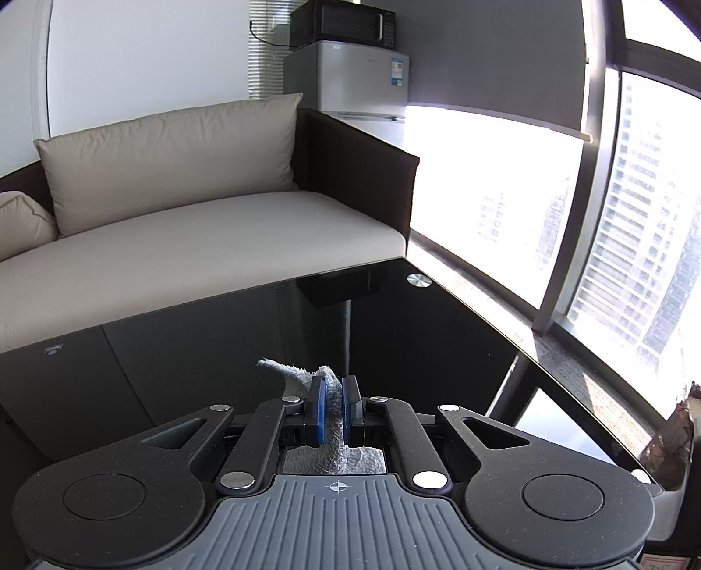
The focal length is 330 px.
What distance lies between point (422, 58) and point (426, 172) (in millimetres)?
582

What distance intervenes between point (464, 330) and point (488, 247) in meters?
0.998

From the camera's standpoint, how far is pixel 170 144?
0.862 m

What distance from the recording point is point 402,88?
4.202 feet

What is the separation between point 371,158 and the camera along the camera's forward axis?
0.834m

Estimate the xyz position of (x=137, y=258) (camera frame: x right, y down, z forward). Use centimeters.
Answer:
(-46.2, -11.4, 63.9)

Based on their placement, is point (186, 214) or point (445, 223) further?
point (445, 223)

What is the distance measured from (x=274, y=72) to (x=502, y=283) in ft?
5.073

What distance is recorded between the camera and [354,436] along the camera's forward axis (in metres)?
0.100

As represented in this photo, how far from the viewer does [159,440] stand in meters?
0.073

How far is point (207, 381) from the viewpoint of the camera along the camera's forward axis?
12.56 inches

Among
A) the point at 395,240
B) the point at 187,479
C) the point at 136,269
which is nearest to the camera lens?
the point at 187,479

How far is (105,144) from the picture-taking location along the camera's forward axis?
2.508ft

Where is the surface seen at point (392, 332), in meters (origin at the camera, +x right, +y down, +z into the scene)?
(0.066, 0.030, 0.394)

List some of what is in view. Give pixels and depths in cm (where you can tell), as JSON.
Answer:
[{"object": "towel", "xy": [334, 438]}, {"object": "beige sofa", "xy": [196, 245], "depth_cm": 69.1}, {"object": "round metal fitting", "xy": [419, 279], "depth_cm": 50.3}, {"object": "microwave", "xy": [346, 24]}]

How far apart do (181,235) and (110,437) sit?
2.003 ft

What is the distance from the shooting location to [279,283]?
478 millimetres

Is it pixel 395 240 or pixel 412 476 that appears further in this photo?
pixel 395 240
